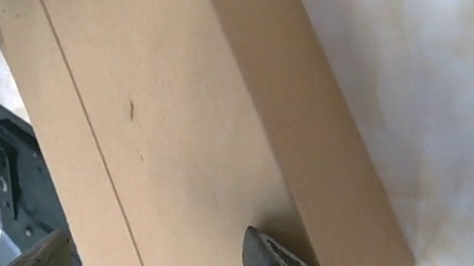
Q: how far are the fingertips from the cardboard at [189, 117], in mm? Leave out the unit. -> 39
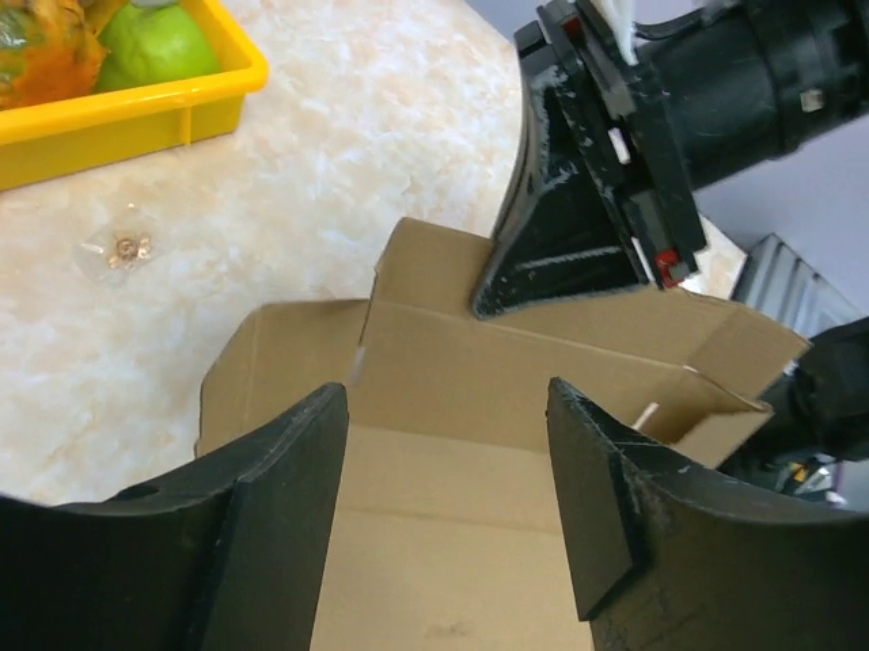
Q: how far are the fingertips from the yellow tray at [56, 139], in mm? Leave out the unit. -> 295
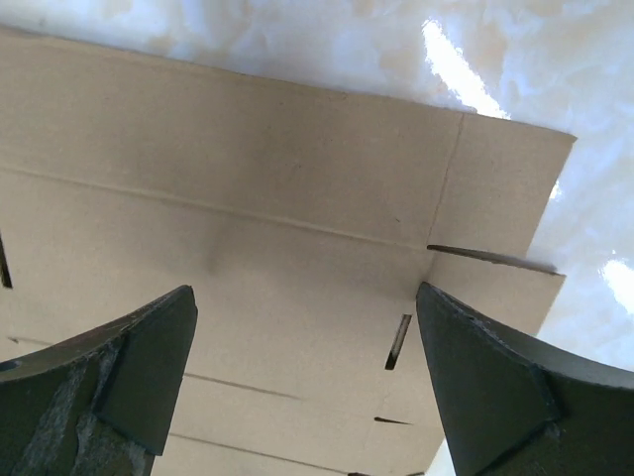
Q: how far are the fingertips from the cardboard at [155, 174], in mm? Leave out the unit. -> 74
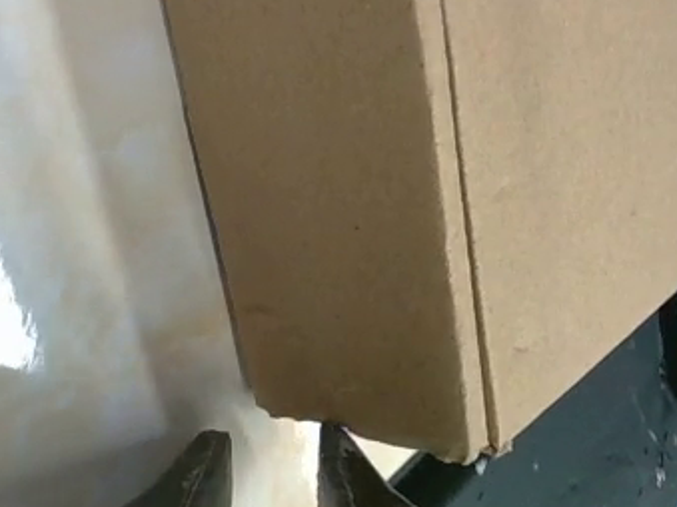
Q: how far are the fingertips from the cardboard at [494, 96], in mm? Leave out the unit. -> 74
